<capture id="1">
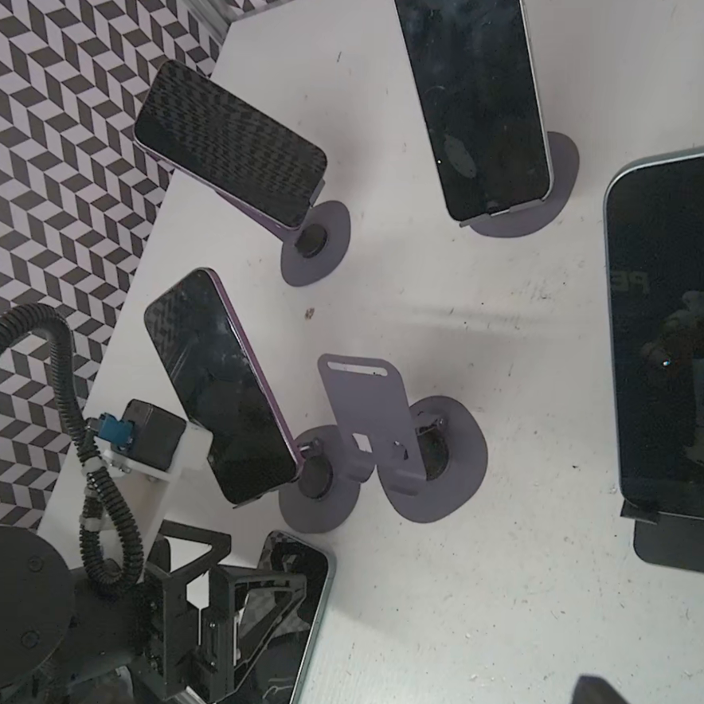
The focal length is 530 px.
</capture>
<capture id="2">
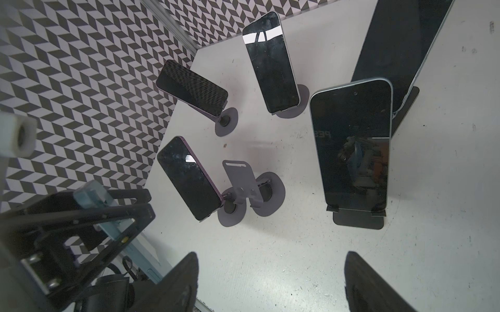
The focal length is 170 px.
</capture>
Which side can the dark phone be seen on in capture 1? left
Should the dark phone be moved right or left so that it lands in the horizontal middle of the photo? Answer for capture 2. left
